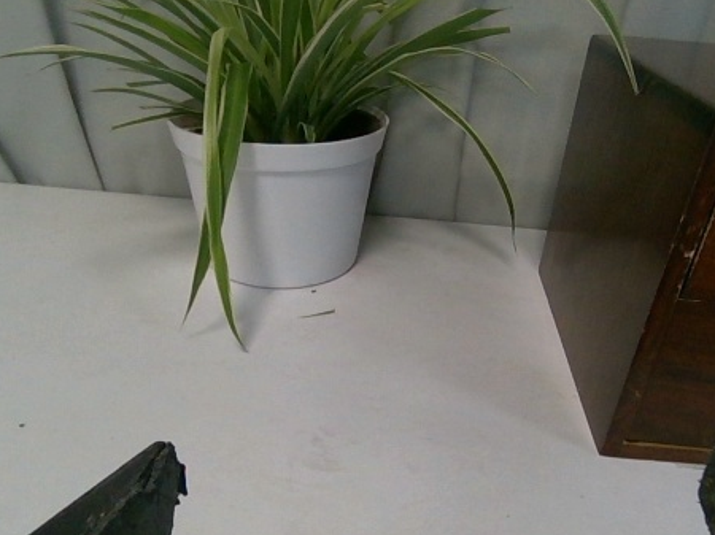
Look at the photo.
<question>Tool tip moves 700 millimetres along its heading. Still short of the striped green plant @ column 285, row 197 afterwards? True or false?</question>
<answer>False</answer>
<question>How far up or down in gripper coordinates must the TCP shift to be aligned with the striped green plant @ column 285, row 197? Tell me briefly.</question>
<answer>You'd move 79 millimetres down.</answer>
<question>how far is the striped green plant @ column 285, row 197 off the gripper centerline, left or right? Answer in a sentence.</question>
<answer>The left-right offset of the striped green plant @ column 285, row 197 with respect to the end effector is 80 millimetres to the left.</answer>
